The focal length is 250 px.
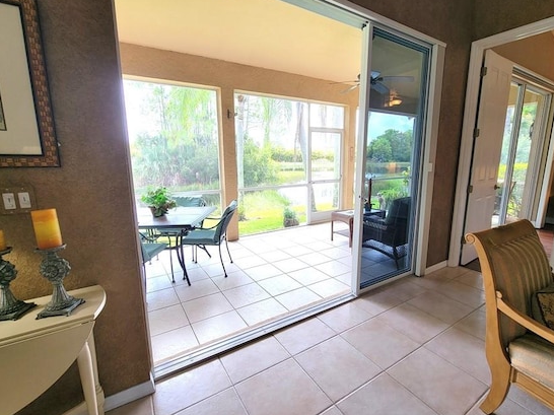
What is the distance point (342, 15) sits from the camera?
1.84m

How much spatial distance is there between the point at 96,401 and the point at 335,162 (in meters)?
4.89

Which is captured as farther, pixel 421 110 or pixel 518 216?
pixel 518 216

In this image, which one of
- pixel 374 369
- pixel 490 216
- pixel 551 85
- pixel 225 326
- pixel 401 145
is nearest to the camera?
pixel 374 369

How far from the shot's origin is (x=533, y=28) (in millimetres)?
2088

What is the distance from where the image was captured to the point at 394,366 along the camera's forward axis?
1627 mm

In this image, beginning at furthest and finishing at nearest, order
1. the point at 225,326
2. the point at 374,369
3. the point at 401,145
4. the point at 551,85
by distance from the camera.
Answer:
1. the point at 551,85
2. the point at 401,145
3. the point at 225,326
4. the point at 374,369

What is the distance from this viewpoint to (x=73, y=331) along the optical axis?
43.0 inches

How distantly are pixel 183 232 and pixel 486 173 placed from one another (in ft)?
11.6

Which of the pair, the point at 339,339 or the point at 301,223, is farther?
the point at 301,223

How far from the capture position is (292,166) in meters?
4.81

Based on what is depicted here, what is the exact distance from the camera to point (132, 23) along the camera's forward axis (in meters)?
2.62

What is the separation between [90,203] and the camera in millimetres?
1261

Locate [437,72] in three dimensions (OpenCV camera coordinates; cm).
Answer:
(157, -132, 231)

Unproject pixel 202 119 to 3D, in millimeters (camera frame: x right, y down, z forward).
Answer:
(-1091, -1326, 3779)

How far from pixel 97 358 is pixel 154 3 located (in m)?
2.79

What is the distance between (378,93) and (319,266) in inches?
80.4

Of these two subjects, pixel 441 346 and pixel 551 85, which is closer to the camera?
pixel 441 346

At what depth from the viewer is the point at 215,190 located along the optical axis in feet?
13.4

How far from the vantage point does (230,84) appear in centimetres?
375

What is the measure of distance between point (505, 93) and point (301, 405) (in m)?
3.76

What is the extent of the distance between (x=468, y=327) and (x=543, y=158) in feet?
14.5

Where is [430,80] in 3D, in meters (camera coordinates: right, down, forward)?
(1.52, -1.25, 2.34)
